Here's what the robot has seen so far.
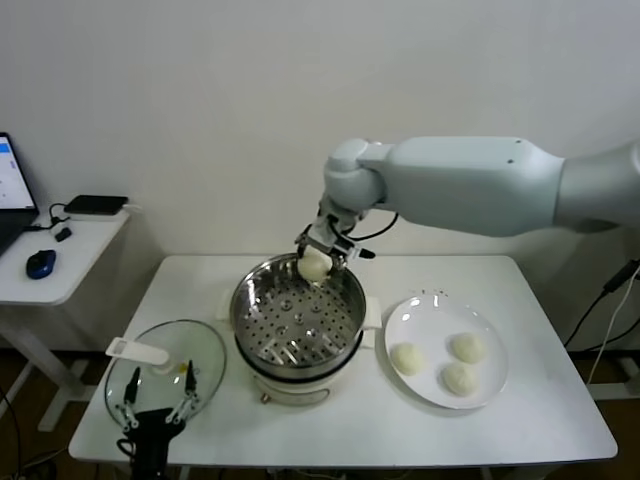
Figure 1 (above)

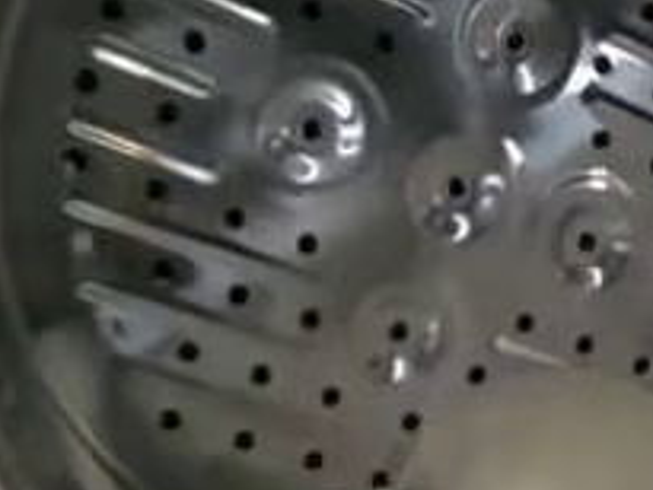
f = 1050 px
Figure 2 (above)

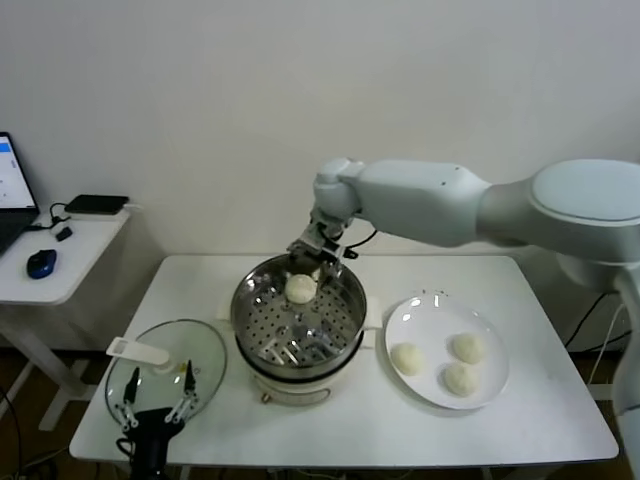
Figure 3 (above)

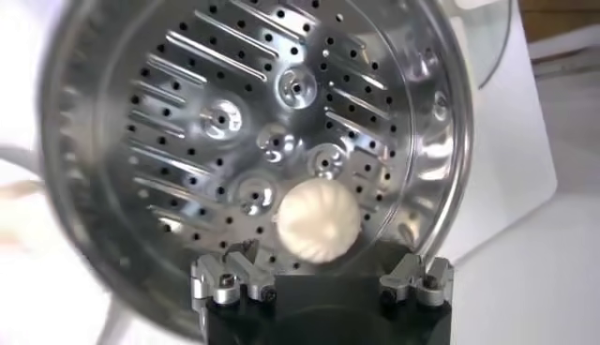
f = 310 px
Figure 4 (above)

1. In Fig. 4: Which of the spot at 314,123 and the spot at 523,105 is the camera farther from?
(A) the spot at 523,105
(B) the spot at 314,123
A
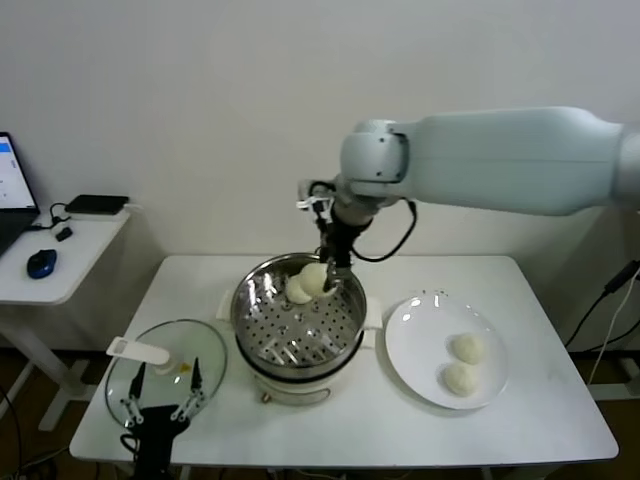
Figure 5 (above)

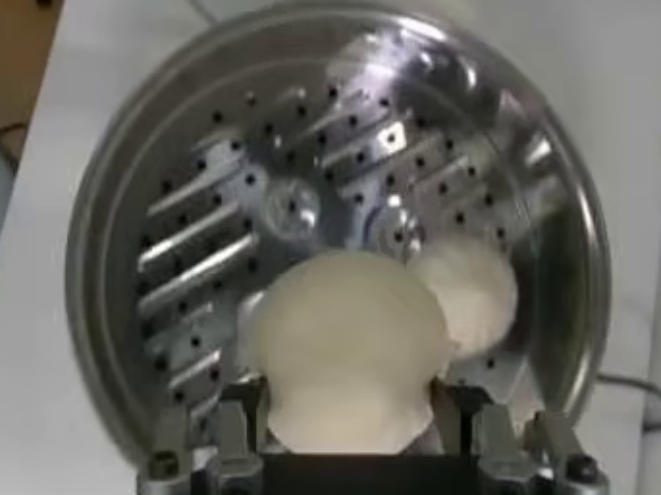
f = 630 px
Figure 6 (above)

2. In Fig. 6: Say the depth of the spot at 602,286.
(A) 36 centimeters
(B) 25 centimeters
A
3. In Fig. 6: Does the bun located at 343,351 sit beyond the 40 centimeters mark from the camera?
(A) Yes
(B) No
B
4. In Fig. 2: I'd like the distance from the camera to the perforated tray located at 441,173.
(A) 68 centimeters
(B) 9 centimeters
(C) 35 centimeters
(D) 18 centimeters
C
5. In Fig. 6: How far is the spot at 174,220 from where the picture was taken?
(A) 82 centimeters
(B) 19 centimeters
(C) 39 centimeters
C
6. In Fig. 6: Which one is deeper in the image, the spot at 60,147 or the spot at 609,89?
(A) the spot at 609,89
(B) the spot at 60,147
A
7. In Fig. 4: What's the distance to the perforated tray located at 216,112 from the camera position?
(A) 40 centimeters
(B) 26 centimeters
B
